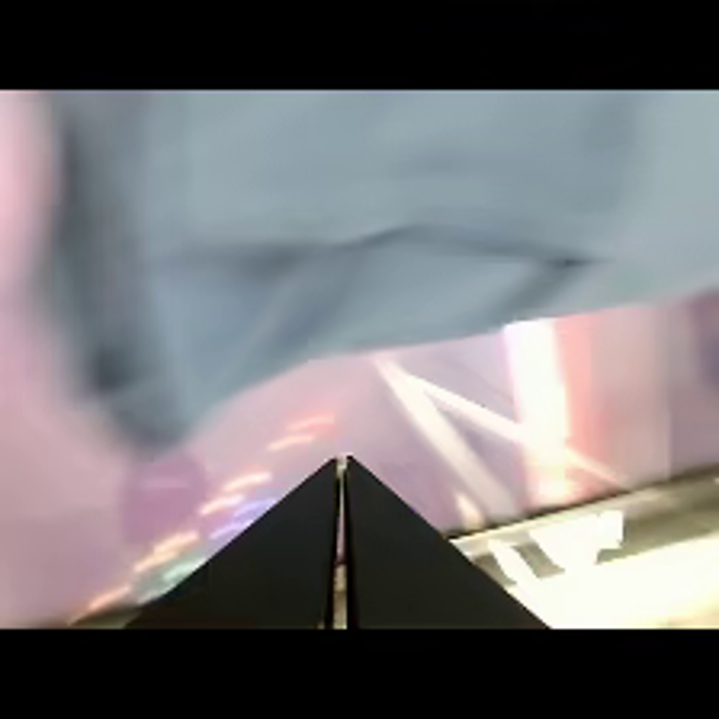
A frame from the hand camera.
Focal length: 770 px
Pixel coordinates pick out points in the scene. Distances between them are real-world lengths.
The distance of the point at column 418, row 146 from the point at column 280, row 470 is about 0.14 meters.
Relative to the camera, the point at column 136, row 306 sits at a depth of 0.29 meters.
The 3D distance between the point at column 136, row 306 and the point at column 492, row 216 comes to 0.14 meters.
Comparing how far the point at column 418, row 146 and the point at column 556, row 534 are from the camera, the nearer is the point at column 418, row 146.
